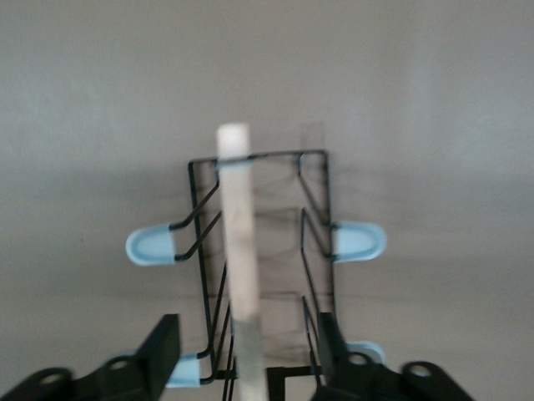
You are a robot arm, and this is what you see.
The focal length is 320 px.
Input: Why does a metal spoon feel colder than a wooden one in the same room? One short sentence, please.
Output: Metal conducts heat away from your hand faster than wood does.
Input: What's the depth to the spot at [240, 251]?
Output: 6.0 inches.
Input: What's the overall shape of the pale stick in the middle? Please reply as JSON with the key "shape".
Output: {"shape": "long and narrow"}
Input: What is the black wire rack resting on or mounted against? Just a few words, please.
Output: A plain grey surface
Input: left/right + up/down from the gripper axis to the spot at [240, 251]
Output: Left: 0.1 inches; up: 1.6 inches.
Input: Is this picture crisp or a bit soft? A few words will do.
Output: A bit soft and blurry
